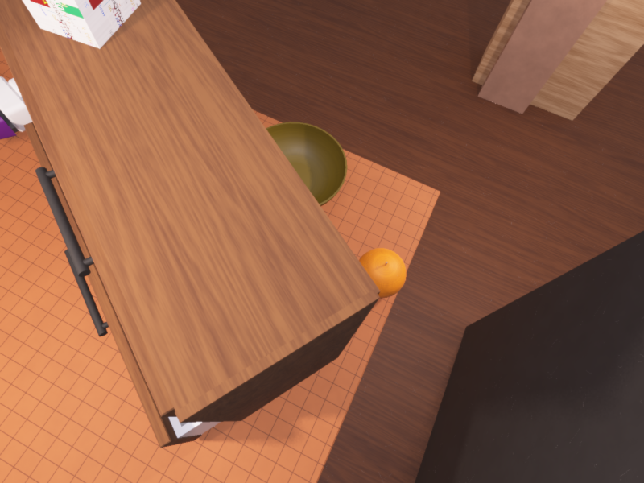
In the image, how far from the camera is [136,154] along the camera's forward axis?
0.346 meters

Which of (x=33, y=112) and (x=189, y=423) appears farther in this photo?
(x=189, y=423)

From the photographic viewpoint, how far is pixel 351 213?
0.710 metres

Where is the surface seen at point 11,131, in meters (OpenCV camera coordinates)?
(-0.453, -0.160, 0.574)

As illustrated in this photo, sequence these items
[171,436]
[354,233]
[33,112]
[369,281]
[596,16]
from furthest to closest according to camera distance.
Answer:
[596,16], [354,233], [171,436], [33,112], [369,281]

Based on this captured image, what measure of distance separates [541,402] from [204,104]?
2.290 feet

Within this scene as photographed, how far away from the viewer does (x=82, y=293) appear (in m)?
0.532

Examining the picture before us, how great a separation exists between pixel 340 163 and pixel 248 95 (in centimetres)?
104.3

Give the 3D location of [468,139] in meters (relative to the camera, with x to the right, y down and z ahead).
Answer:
(0.584, -0.407, 1.570)

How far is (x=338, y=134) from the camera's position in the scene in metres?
1.541

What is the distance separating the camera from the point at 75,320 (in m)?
0.602

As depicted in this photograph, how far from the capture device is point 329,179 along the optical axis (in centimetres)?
72.2

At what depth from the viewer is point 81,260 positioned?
15.16 inches

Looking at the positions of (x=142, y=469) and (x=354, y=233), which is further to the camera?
(x=354, y=233)

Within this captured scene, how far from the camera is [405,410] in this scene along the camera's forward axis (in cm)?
114.0

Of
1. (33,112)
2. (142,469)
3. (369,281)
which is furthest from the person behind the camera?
(142,469)

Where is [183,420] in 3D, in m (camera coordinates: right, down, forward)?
(-0.092, 0.120, 0.263)

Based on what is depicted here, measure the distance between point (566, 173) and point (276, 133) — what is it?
51.67 inches

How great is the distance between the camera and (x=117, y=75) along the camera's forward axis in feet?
1.252

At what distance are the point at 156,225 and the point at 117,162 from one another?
7.4 cm

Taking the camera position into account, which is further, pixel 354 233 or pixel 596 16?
pixel 596 16

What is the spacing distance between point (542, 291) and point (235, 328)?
78.5cm

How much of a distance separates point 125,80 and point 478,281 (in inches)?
47.97
